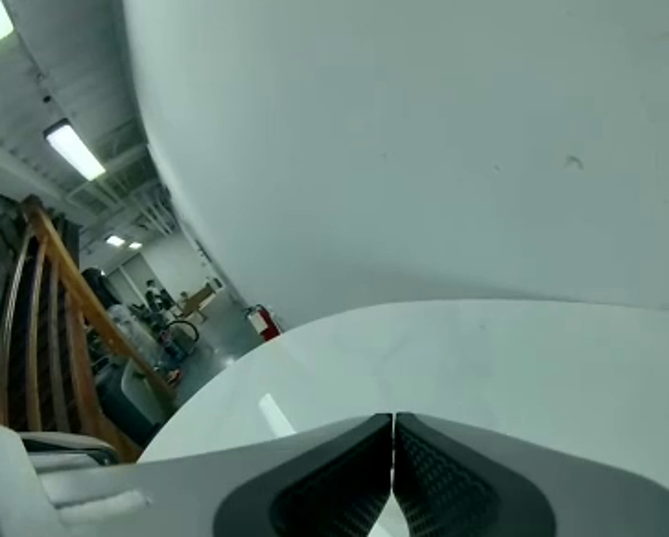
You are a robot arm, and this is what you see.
Q1. Of the table seen at (645, 388) and point (375, 185), which sits deeper in the scene?
A1. point (375, 185)

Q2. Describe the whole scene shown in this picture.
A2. A gripper with dark fingers points at an empty white surface with a curved edge, set against a plain pale wall. To the left, a tilted view opens onto a large indoor room with bright ceiling lights, a wooden slatted frame and assorted clutter. A red object that looks like a fire extinguisher stands beyond the table's edge.

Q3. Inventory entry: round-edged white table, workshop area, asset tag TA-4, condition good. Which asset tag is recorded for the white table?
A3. TA-4

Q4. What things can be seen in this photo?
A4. A white rounded tabletop, a pale wall, black gripper fingers, a wooden slatted frame, a red fire extinguisher and ceiling lights are in view.

Q5. If I'm looking through this camera, how far away is point (316, 357)? (Unit: centimeters)
A5. 37.3

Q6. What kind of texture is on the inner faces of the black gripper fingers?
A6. A bumpy, grid-like texture

Q7. Which is closest to the camera between point (614, 397) and point (312, 425)?
A7. point (614, 397)

